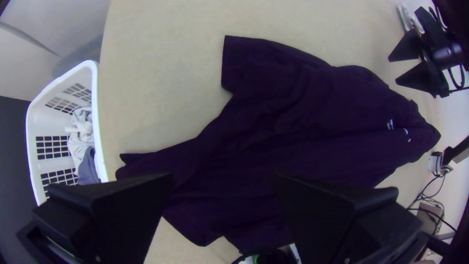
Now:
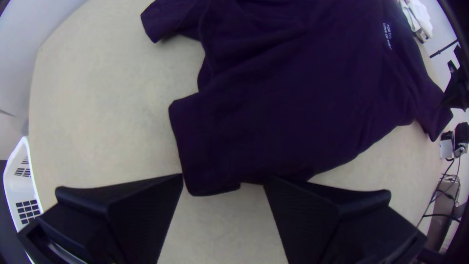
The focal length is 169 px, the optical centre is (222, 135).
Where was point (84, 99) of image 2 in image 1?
[203, 39]
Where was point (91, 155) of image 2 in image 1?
[208, 79]
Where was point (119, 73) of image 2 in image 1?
[241, 32]
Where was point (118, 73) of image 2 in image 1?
[240, 31]
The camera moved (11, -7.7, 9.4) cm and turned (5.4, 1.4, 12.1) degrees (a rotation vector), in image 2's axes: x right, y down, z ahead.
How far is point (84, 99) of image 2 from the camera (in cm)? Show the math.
Same point in image 1: (203, 39)
Lens distortion: too large to triangulate
Depth ≈ 15.9 cm
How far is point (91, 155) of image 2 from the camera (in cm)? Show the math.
Same point in image 1: (208, 79)
Lens distortion: too large to triangulate
Depth ≈ 15.2 cm
